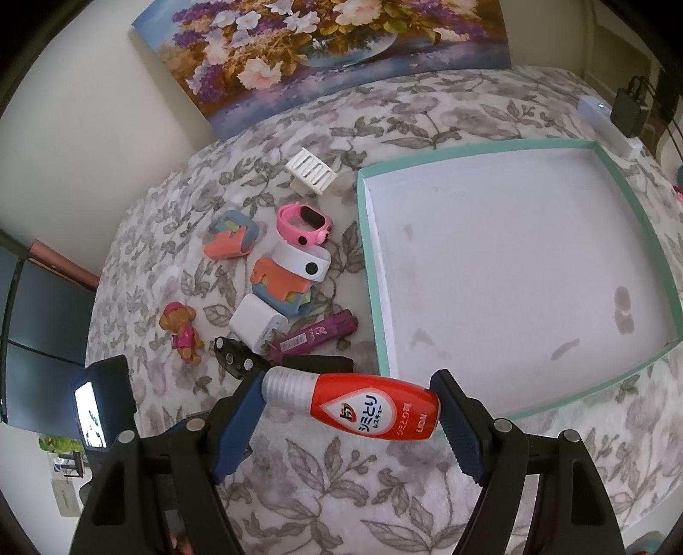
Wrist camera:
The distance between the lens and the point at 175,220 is 39.9 centimetres.
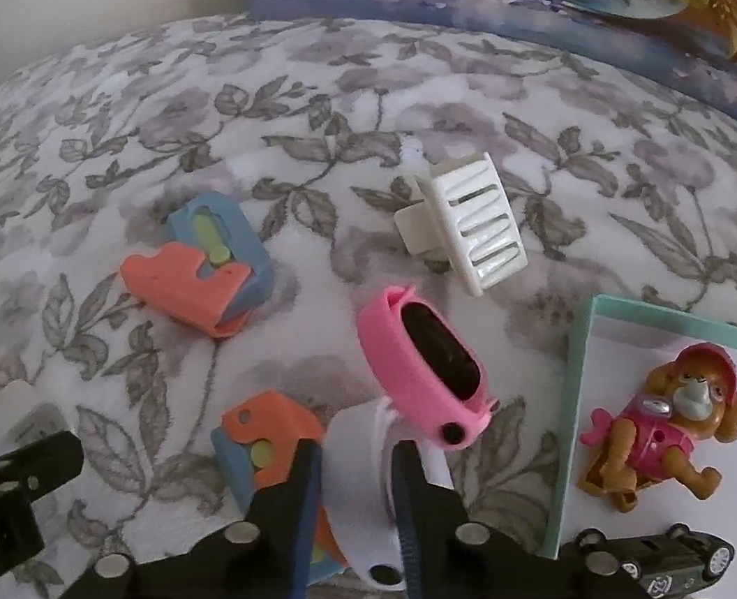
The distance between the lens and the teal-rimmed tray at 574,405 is 13.4 centimetres.
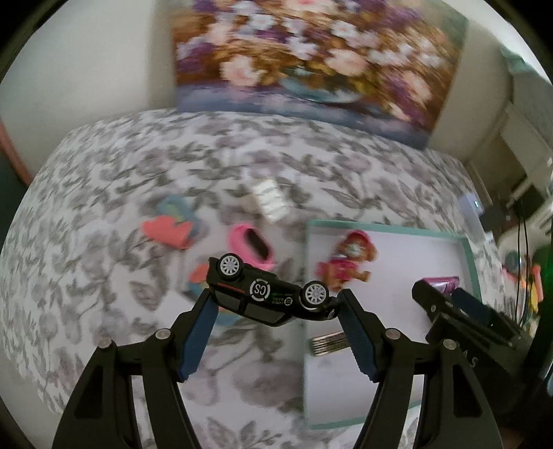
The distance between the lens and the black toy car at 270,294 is 9.3 centimetres.
